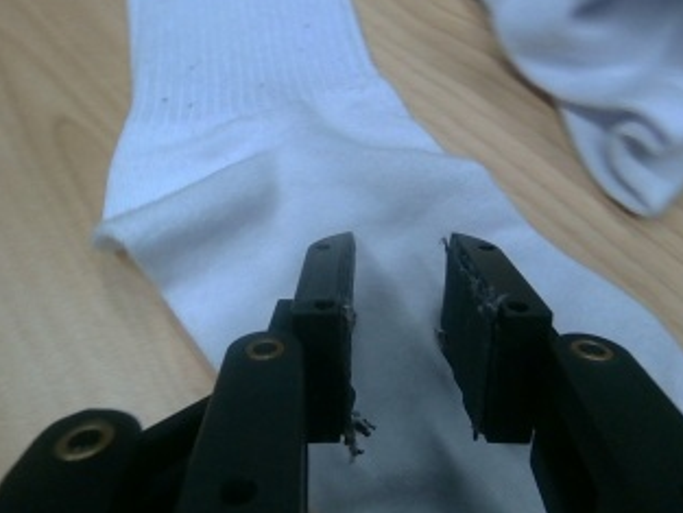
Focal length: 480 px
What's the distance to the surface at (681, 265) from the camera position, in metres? The camera is 0.115 m from the surface at (681, 265).
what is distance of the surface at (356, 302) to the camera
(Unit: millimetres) I'd estimate 97 mm.
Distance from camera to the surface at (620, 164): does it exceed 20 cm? No
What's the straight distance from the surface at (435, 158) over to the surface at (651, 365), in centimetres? Estimated: 6.5 cm.
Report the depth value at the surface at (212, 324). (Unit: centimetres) 10.9 cm, roughly.
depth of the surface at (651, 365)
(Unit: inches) Looks like 3.5 in.
